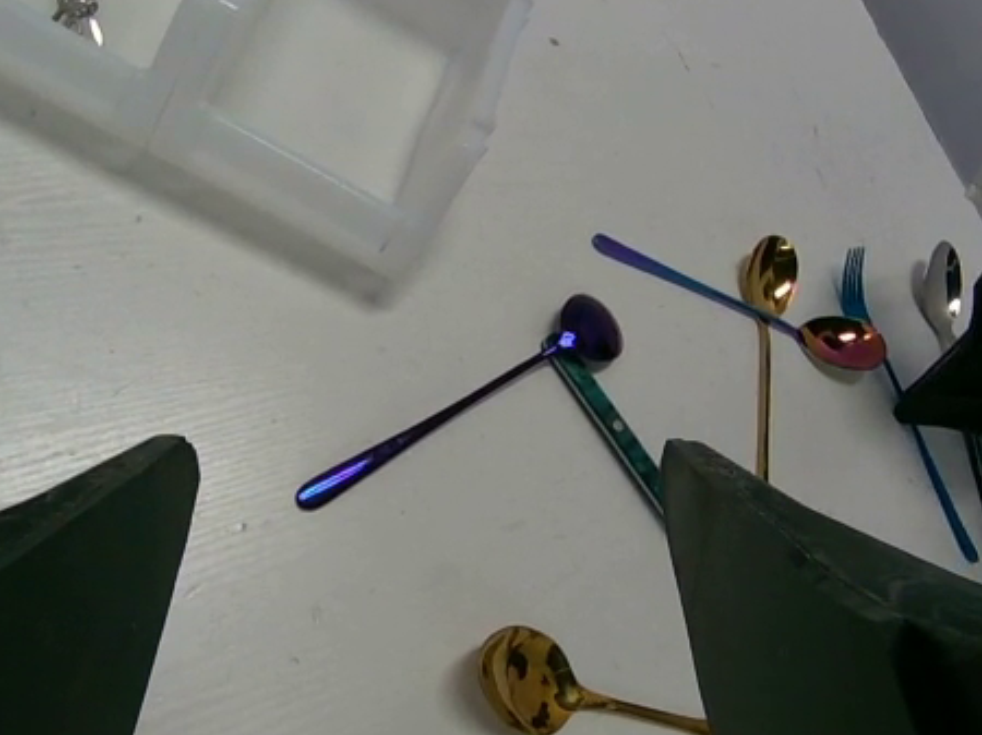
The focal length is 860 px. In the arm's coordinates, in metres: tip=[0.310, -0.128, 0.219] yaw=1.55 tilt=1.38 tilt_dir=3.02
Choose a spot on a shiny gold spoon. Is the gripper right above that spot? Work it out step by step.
Shiny gold spoon: at (531, 690)
Going straight down, the gripper lands at: (180, 633)
Offset right in the image: about 0.136 m
Offset up in the image: about -0.014 m
Image right, in the arm's axes = (cos(yaw), sin(yaw)) = (cos(1.55), sin(1.55)) = (0.021, 1.000)
Image up, in the arm's axes = (-sin(yaw), cos(yaw)) = (-1.000, 0.021)
Move = offset right * image right + offset up * image up = 0.136 * (0.021, 1.000) + (-0.014) * (-1.000, 0.021) = (0.017, 0.136) m
Goal = tip + move = (0.310, -0.128) + (0.017, 0.136) = (0.327, 0.008) m
Length of the move = sqrt(0.017^2 + 0.136^2) = 0.137 m
Lined up (within 0.02 m)? 0.137 >= 0.02, so no
